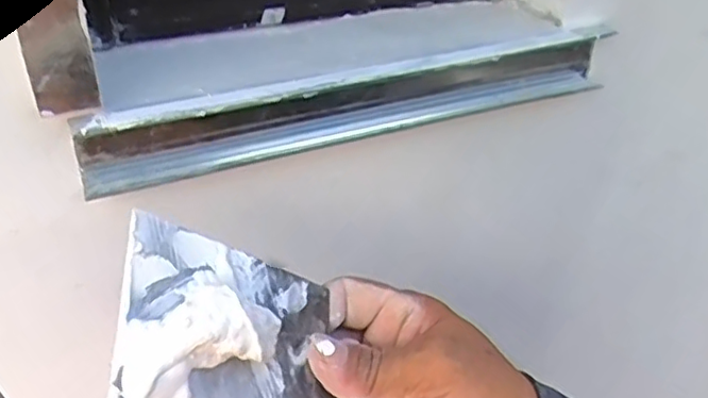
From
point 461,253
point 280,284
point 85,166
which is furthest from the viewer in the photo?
point 461,253

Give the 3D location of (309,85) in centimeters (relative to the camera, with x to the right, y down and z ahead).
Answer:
(-2.8, -7.1, 41.6)

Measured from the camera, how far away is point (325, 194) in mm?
521

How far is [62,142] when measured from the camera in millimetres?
391

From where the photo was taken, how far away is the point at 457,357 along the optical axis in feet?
0.942

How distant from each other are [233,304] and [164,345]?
29 millimetres

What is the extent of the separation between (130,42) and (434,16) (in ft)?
0.785

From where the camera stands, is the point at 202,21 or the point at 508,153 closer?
the point at 202,21

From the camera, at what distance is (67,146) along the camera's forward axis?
1.283 feet

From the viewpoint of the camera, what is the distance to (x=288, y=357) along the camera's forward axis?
11.56 inches

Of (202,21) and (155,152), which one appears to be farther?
(202,21)

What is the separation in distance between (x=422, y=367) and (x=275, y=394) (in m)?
0.063

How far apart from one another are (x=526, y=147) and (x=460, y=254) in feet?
0.864

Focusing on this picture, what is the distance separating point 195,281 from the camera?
280mm

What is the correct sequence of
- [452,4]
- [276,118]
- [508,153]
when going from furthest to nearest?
[508,153] → [452,4] → [276,118]

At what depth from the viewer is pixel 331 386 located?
0.972 ft

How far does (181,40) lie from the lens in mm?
471

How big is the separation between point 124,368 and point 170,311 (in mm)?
29

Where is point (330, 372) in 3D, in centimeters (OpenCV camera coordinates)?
(-1.1, 7.6, 29.3)

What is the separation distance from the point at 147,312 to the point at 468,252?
2.531ft

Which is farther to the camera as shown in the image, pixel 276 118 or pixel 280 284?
pixel 276 118

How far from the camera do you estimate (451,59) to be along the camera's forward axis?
0.464 metres

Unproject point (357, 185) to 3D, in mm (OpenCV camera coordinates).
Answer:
(3, -11, 528)
